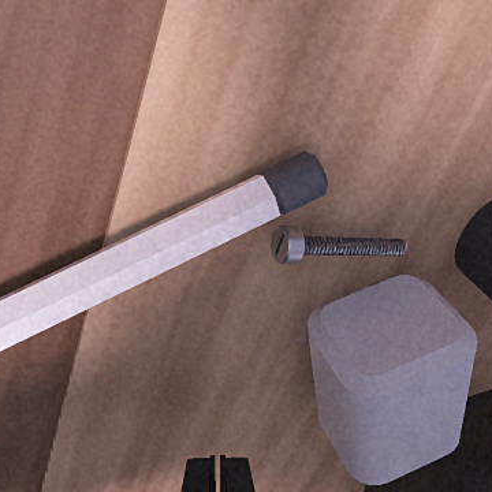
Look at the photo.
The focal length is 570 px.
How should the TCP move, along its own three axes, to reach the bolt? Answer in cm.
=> 1.5 right, 6.1 up, 0.0 forward
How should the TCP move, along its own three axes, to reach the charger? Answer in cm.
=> 3.5 right, 3.6 up, 0.8 back
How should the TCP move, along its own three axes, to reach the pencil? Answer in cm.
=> 2.4 left, 6.0 up, 1.4 back
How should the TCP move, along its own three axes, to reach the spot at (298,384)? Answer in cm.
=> 2.2 right, 1.0 up, 1.9 forward
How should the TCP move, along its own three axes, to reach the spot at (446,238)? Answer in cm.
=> 5.5 right, 5.0 up, 2.3 forward
